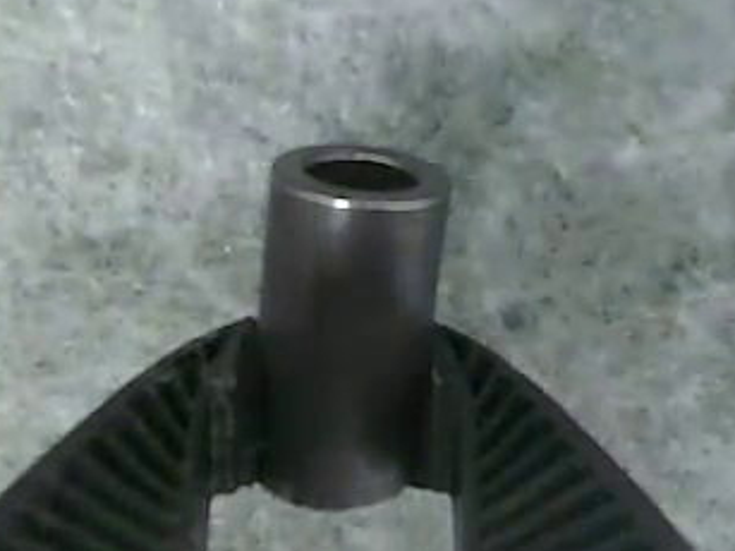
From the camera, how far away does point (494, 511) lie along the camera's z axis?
9.8cm

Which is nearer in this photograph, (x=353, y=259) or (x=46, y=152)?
(x=353, y=259)

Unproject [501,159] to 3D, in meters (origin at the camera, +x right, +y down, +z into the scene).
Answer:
(0.017, -0.015, 0.135)

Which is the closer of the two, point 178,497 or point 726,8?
point 178,497

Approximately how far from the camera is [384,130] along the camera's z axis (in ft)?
0.437

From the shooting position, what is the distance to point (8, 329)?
0.451 feet

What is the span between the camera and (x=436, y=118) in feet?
0.436

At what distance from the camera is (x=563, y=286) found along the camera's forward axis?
13.9 centimetres

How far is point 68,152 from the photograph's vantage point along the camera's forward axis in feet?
0.435

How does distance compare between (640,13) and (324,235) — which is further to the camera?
(640,13)

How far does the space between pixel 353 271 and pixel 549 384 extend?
4.3cm

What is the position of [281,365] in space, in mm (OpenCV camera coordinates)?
(-9, 10, 117)

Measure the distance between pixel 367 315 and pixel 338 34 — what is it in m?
0.038

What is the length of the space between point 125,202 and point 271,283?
2.8 centimetres

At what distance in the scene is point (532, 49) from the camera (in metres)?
0.131

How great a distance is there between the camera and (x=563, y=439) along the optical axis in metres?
0.106

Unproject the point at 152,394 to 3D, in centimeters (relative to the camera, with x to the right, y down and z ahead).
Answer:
(-2.2, 1.2, 11.1)

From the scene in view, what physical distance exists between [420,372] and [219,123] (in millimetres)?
40

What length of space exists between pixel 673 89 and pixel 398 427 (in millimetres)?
55

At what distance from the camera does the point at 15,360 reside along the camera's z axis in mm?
138
